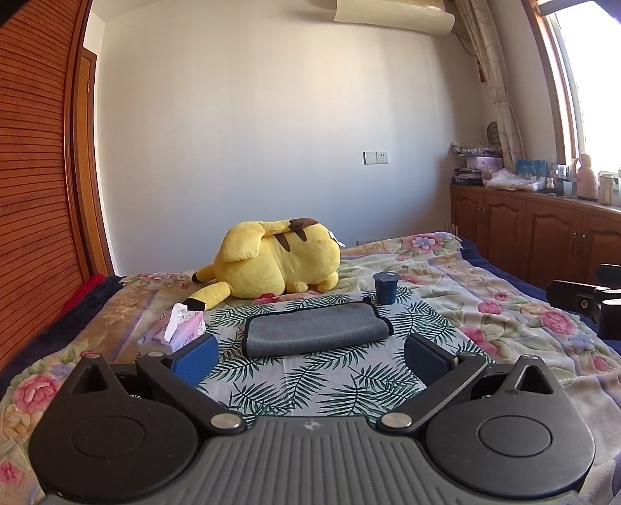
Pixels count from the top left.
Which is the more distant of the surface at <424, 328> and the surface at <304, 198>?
surface at <304, 198>
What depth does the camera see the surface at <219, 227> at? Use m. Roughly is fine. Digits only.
1.8
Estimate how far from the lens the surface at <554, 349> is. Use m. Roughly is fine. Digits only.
0.4
